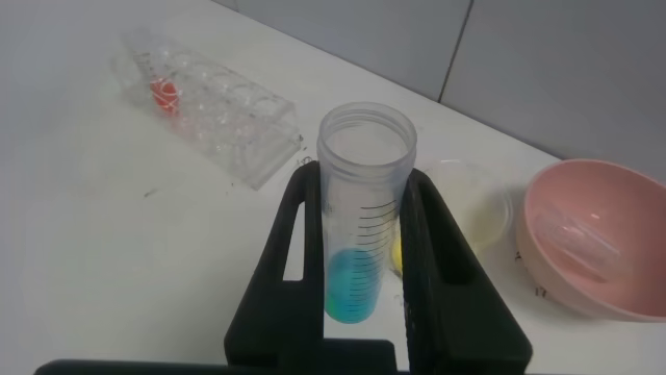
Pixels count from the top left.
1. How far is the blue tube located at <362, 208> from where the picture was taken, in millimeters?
113 mm
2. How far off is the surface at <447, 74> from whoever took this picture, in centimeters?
43.5 cm
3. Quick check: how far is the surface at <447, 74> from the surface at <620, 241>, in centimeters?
26.3 cm
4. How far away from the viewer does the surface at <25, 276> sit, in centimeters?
34.0 cm
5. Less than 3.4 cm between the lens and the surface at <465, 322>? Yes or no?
no
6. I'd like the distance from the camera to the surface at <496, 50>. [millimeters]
376 mm
